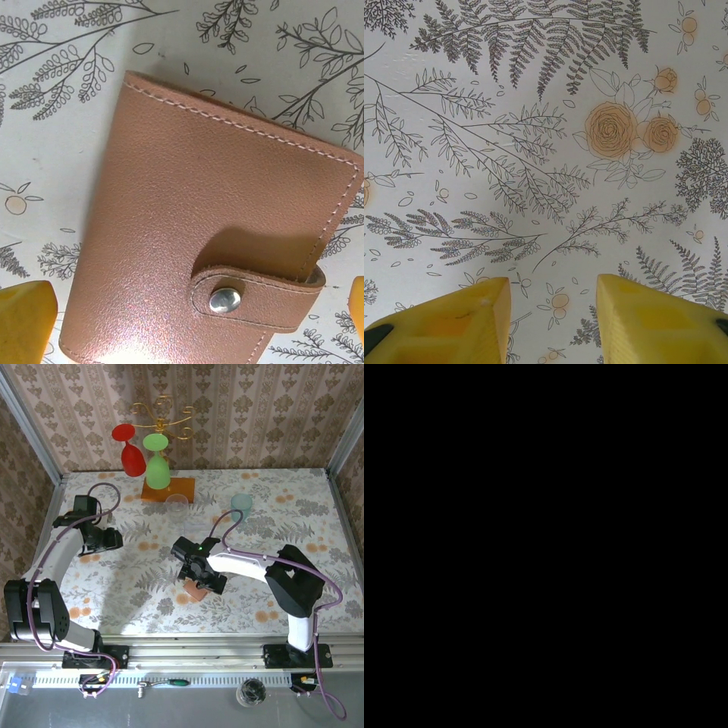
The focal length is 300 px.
Operator: how far away is the snap stud seen at 225,300 from the camera in this shot
Reply in plain English.
Robot: The distance from the camera to the snap stud seen at 225,300 comes out to 9.2cm.
Operator: Judging from the image, how far is the snap stud seen at 225,300 from the holder seen at 213,228? Reply in plain English.
Robot: The holder seen at 213,228 lies at a distance from the snap stud seen at 225,300 of about 2.4cm.
Operator: What is the direct line distance between the spot at pixel 8,102 and the spot at pixel 35,352? Reply in plain English.
Robot: The real-world distance between the spot at pixel 8,102 and the spot at pixel 35,352 is approximately 7.9cm.
Operator: Is the spot at pixel 186,106 less than 3cm away from where the picture was taken? (Y/N)
Robot: N.
Operator: Next: the spot at pixel 28,253 or the holder seen at 213,228, which is closer to the camera? Reply in plain English.
Robot: Comparing the spot at pixel 28,253 and the holder seen at 213,228, the smaller distance from the camera belongs to the holder seen at 213,228.
Operator: the depth at the spot at pixel 8,102? Reply in plain English.
Robot: Looking through the camera, the spot at pixel 8,102 is about 10.3cm away.
Operator: I want to know how far the spot at pixel 199,319 is from the camera. Reply in plain English.
Robot: From where the picture was taken, the spot at pixel 199,319 is about 10.0cm away.
Operator: Camera-to-spot at pixel 308,205 range? Reply in plain English.
Robot: The estimated depth of the spot at pixel 308,205 from the camera is 8.5cm.
